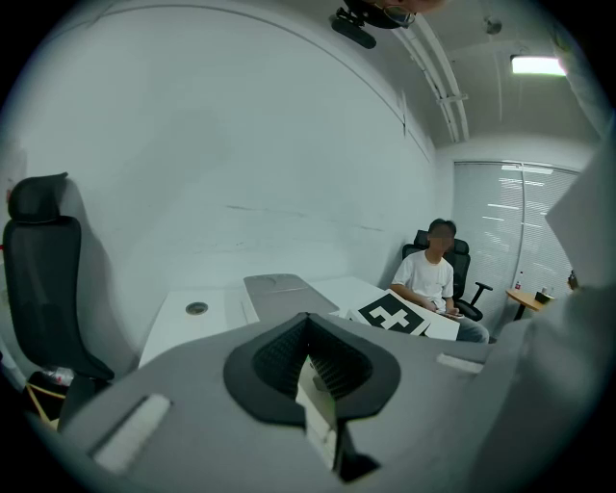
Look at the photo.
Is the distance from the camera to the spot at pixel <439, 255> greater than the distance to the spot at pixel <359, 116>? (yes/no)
yes
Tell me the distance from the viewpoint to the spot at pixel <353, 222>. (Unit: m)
0.825 m
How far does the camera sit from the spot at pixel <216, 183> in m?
0.427 m
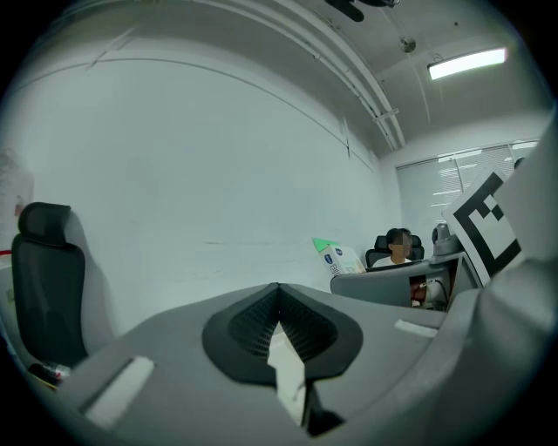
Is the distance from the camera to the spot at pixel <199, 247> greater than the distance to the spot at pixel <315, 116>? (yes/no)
no
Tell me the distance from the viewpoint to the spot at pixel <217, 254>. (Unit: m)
0.552 m
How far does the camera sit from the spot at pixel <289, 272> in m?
0.765 m
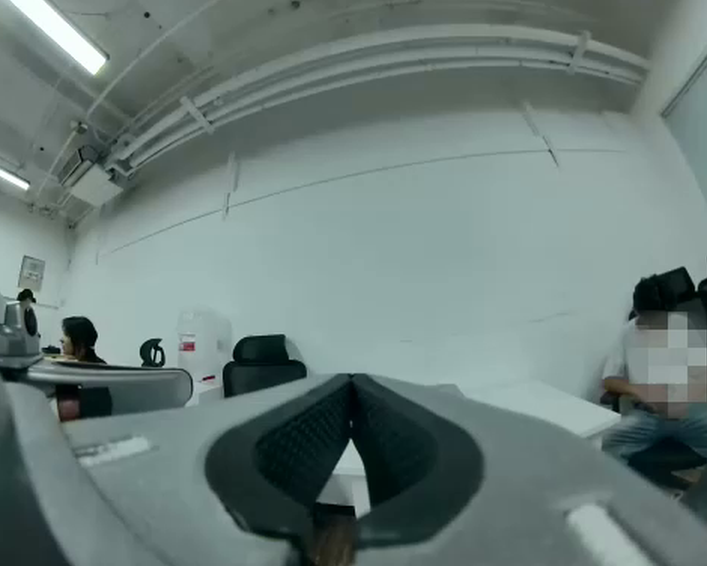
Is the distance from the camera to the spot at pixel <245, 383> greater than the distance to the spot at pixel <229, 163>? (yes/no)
no
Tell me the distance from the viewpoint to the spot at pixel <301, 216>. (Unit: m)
1.467 m
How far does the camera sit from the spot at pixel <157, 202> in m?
1.909 m
